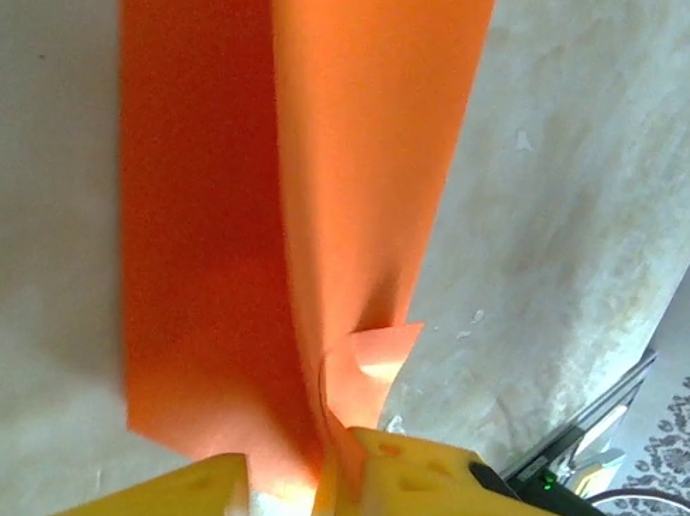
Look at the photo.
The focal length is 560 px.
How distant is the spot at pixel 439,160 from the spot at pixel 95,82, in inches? Around 3.9 inches.
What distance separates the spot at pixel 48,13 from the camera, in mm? Approximately 73 millimeters.
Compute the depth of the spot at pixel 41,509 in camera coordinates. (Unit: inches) Roughly 4.2 inches from the viewpoint.
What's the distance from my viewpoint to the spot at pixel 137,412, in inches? The spot at pixel 137,412 sits about 4.4 inches away.
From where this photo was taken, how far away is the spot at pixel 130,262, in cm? About 9.8 centimeters from the camera.
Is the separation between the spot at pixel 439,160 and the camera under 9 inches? Yes.
